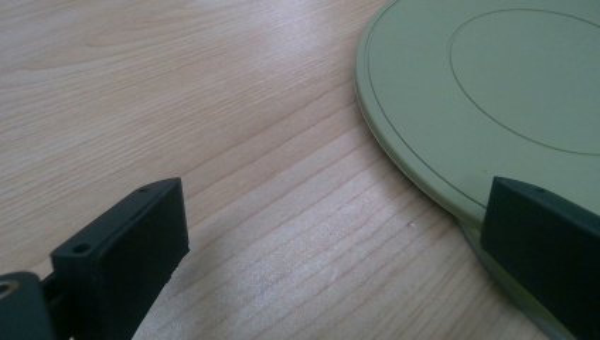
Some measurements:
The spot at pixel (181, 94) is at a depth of 0.142 m.
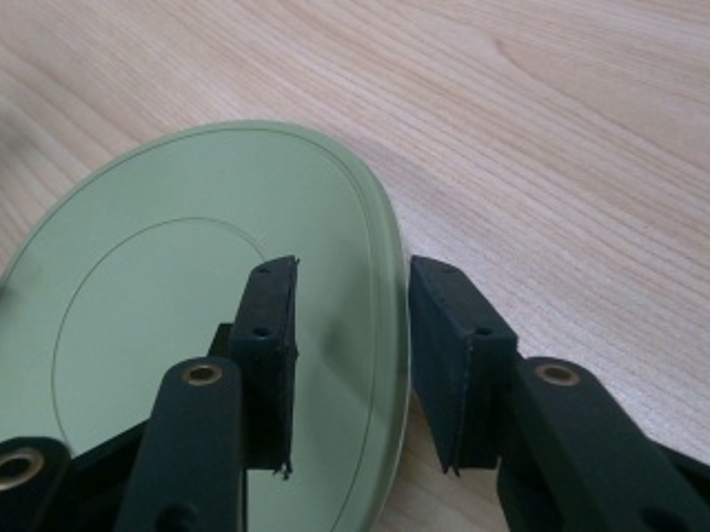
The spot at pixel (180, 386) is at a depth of 0.063 m.
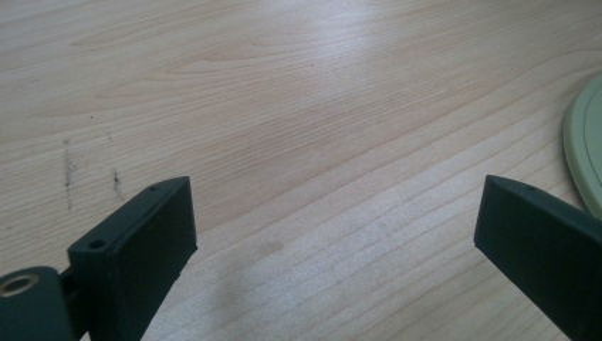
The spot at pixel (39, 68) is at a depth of 0.182 m.
